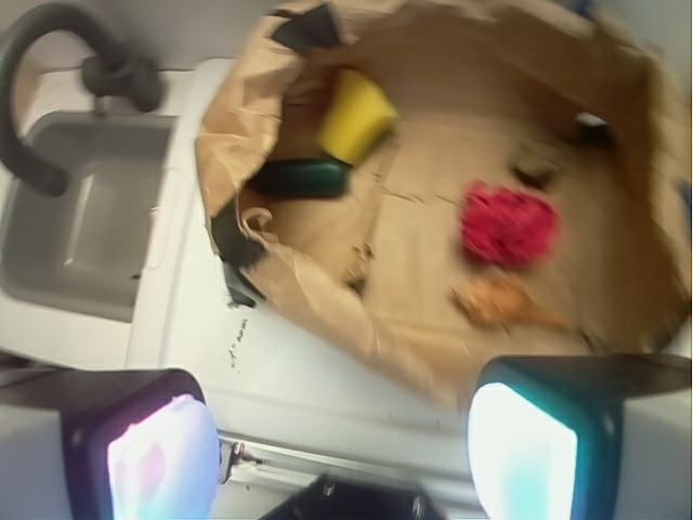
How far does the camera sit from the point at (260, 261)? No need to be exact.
approx. 15 cm
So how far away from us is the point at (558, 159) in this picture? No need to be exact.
approx. 23 cm
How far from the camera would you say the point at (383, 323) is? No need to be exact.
approx. 25 cm
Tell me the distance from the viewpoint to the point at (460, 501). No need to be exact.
approx. 24 cm
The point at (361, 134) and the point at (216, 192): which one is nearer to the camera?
the point at (216, 192)
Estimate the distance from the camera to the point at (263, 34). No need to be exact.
approx. 17 cm
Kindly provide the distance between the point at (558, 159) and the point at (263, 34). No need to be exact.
approx. 20 cm
